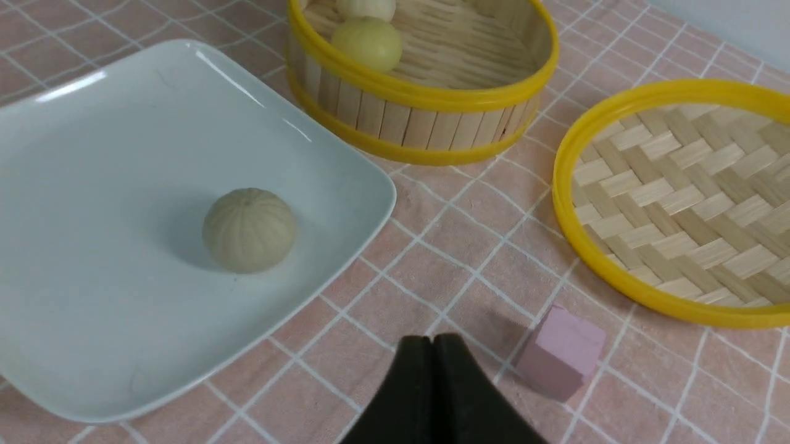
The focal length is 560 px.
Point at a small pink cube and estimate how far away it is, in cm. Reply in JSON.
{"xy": [563, 349], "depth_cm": 30.9}
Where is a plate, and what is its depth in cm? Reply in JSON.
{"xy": [165, 131], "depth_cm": 40.3}
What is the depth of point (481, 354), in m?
0.336
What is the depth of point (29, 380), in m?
0.274
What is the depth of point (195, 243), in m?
0.347
